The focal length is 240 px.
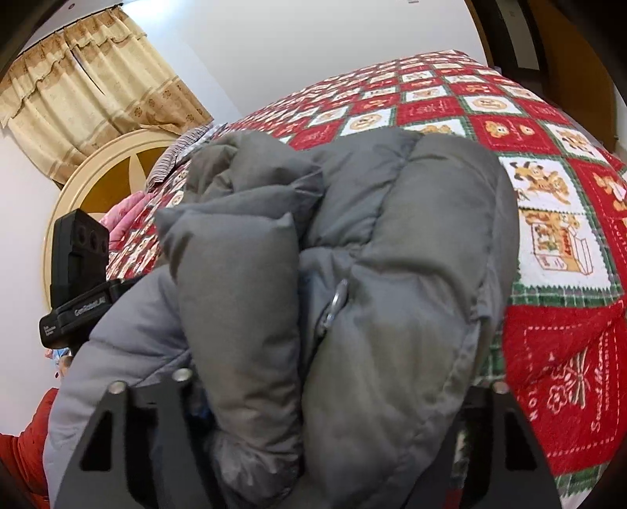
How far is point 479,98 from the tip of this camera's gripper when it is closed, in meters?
0.391

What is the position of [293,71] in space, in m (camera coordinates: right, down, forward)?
(-0.117, -1.670, 1.552)

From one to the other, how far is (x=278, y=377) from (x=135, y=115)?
2016 millimetres

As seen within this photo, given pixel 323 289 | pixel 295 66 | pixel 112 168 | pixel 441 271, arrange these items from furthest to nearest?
pixel 295 66, pixel 112 168, pixel 323 289, pixel 441 271

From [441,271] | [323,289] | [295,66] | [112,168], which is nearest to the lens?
[441,271]

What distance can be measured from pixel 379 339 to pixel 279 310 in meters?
0.034

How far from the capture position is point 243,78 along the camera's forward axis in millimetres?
1677

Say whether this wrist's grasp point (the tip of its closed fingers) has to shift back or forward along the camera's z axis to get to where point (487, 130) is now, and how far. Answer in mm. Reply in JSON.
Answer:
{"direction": "forward", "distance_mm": 45}

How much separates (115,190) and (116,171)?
0.132m

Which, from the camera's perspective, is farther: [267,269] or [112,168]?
[112,168]

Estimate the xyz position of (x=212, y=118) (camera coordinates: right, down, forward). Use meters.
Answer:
(-0.822, -1.293, 1.694)

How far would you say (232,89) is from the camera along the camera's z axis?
179.3 cm

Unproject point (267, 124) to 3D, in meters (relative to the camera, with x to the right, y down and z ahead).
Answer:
(-0.121, -0.429, 0.628)

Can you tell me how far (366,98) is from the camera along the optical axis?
392 mm

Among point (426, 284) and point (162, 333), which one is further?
point (162, 333)

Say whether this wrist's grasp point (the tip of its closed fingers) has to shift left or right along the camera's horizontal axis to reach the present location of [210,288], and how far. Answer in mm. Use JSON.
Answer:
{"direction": "left", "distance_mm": 33}

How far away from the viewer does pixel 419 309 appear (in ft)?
0.220

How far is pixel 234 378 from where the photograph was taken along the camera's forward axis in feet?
0.230

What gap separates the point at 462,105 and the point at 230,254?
35.6 cm

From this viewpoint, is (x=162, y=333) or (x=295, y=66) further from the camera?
(x=295, y=66)

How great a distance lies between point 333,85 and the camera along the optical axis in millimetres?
668

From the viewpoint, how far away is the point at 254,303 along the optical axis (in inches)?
2.98

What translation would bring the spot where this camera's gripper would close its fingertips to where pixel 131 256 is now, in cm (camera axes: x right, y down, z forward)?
(-45.9, -6.5, 37.7)

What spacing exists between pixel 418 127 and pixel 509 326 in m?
0.248

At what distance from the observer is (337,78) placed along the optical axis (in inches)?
31.43

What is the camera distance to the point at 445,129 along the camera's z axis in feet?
0.675
